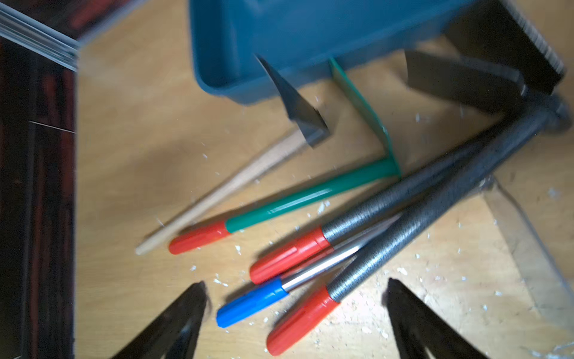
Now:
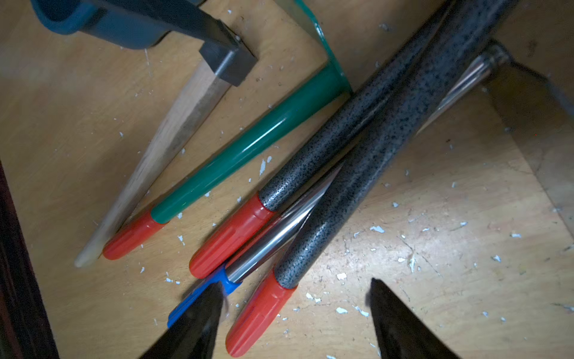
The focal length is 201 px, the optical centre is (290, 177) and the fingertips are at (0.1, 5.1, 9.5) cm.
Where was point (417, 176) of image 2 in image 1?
[435, 240]
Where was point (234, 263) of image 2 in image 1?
[289, 276]
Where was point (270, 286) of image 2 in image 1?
[322, 297]
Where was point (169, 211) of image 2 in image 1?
[241, 224]
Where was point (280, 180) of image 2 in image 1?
[341, 221]
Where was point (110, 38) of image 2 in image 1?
[230, 96]
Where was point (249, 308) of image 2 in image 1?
[299, 313]
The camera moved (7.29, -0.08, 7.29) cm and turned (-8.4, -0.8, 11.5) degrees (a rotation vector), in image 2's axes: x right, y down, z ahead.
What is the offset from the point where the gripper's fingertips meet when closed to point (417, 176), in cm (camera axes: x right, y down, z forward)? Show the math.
Same point in image 1: (435, 240)
Lens distortion: small
With the camera's turn undone = (435, 240) rotated by (8.4, 0.8, -11.5) degrees = (442, 180)
Parallax in x = 442 - 417 = 25 px
Pixels from centre = 442 - 290 = 152 px
Depth = (focal length * move right - pixels from centre * move ahead) / parallax = (201 * 7.29 - 152 * 7.29) / 25 = (1465.29 - 1108.08) / 25 = 357.21 / 25 = 14.3 cm
Right of the camera = (x - centre x) * depth / focal length = (417 - 290) * 14.3 / 201 = 9.0 cm
Down from the camera = (y - centre y) * depth / focal length = (176 - 177) * 14.3 / 201 = -0.1 cm
From the fingertips = (right, down, depth) - fingertips = (9.0, -0.1, 14.3) - (0.1, 5.1, 9.5) = (8.9, -5.2, 4.8) cm
Is that point where the fingertips would close? no
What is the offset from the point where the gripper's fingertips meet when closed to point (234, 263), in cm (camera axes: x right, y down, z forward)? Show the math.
Same point in image 1: (289, 276)
Lens distortion: small
With the camera's turn undone = (289, 276) rotated by (8.4, 0.8, -11.5) degrees = (308, 240)
Parallax in x = 308 - 234 = 74 px
Pixels from centre = 308 - 290 = 18 px
Depth = (focal length * move right - pixels from centre * move ahead) / parallax = (201 * 7.29 - 18 * 7.29) / 74 = (1465.29 - 131.22) / 74 = 1334.07 / 74 = 18.0 cm
Right of the camera ~ -5.0 cm
Down from the camera ~ 7.2 cm
From the fingertips = (right, down, depth) - fingertips = (-5.0, 7.2, 18.0) - (0.1, 5.1, 9.5) = (-5.1, 2.1, 8.5) cm
Is that point where the fingertips would close? no
